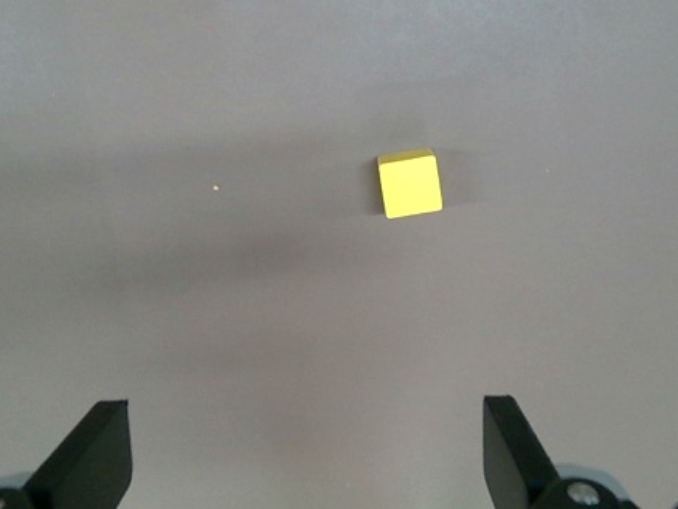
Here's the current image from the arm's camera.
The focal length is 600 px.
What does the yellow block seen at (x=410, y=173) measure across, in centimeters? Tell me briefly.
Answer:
The yellow block seen at (x=410, y=173) measures 4.8 centimeters across.
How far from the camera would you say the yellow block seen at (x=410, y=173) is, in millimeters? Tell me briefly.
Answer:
Along the camera's viewing axis, the yellow block seen at (x=410, y=173) is 520 millimeters out.
